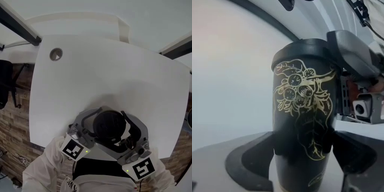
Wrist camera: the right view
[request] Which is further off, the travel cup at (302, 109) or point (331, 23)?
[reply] point (331, 23)
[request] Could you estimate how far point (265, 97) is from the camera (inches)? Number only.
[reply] 32.4
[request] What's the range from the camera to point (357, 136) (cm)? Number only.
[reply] 6.4
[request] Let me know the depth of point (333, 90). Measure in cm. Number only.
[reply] 8.1
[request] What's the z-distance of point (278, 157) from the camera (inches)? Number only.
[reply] 3.9
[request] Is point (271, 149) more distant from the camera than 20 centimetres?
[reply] nope
